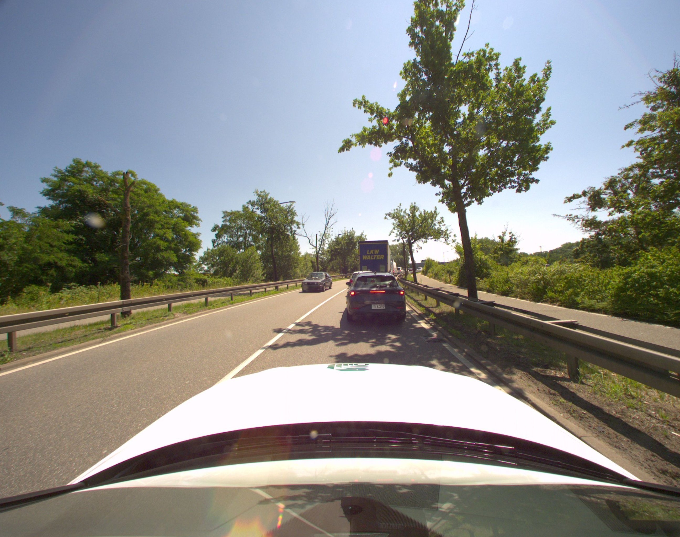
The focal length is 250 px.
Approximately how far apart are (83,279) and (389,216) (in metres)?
23.1

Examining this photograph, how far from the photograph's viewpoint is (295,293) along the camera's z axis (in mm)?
16846

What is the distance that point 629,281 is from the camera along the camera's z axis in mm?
6087

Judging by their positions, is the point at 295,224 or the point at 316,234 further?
the point at 316,234

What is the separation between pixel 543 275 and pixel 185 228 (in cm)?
2728

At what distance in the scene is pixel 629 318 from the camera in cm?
580

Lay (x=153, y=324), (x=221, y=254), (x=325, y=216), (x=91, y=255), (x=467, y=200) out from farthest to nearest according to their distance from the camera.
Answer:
(x=221, y=254), (x=325, y=216), (x=91, y=255), (x=467, y=200), (x=153, y=324)

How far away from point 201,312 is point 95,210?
20721 millimetres

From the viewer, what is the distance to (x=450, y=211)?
31.3ft

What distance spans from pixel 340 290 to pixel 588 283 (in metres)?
13.5

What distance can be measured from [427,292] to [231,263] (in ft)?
114

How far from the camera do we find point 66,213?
20340 mm

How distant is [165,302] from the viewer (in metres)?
8.20

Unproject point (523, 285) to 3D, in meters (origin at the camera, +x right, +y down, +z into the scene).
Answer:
(7.45, 0.78, 10.60)

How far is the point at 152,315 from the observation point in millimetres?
8518

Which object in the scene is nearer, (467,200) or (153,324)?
(153,324)

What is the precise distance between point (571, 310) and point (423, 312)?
400 cm

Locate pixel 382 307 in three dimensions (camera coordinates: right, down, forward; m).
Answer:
(1.02, 1.07, 6.83)

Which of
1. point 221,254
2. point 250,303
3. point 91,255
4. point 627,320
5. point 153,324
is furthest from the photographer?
point 221,254

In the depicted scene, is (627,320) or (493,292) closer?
(627,320)

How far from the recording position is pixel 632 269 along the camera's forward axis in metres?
6.11

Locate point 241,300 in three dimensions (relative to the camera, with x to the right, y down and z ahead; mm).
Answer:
(-5080, 1611, 12561)

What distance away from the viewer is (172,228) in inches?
980
